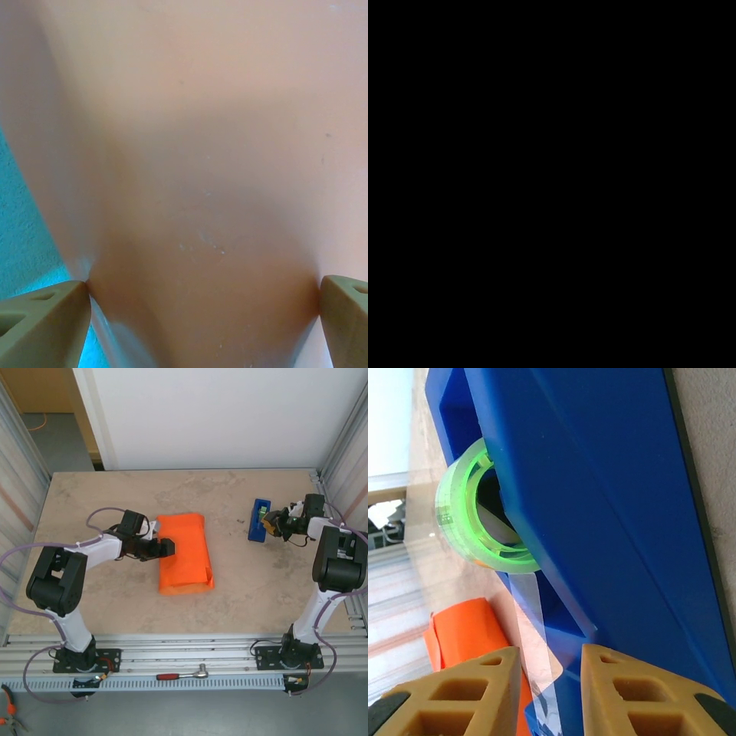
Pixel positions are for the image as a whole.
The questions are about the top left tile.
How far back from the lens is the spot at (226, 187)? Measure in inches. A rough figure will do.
Approx. 4 in
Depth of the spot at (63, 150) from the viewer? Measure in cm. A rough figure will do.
Approx. 10 cm
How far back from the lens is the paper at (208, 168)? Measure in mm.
Approx. 97 mm
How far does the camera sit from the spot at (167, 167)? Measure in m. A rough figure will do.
Approx. 0.10 m
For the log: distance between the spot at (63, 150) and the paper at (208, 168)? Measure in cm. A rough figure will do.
Approx. 5 cm
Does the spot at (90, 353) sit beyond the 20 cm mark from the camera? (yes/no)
No
